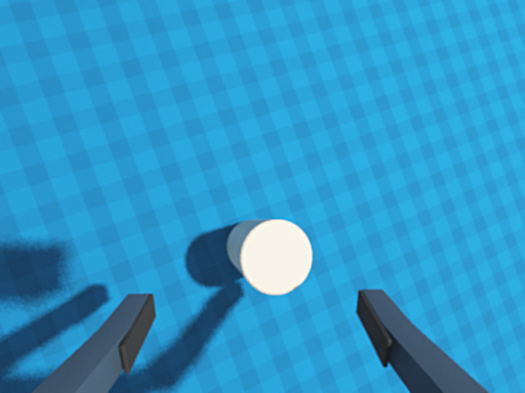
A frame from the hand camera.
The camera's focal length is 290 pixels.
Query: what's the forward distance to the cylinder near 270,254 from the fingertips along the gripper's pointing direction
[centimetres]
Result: 3.0cm or so.
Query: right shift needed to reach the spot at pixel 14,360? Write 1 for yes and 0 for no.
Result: 0
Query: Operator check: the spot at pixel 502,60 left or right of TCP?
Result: I'm going with right.
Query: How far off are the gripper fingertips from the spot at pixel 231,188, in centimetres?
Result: Roughly 10.6cm.
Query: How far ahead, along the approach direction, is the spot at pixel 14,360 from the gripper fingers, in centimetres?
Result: Still 3.9cm.
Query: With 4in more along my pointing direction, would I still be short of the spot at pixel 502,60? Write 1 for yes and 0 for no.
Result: 1
